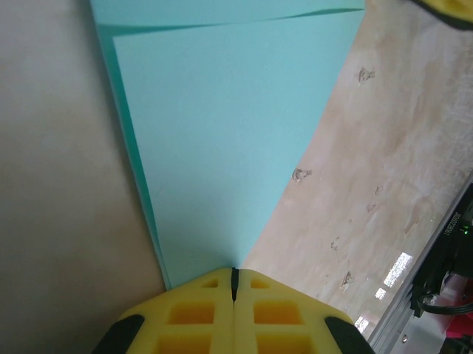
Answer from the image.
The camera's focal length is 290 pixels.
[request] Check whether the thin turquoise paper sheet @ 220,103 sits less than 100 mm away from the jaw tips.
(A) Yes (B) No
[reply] A
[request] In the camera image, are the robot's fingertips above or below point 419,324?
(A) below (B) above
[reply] B
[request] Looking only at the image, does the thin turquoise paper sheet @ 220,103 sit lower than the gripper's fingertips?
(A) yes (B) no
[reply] B
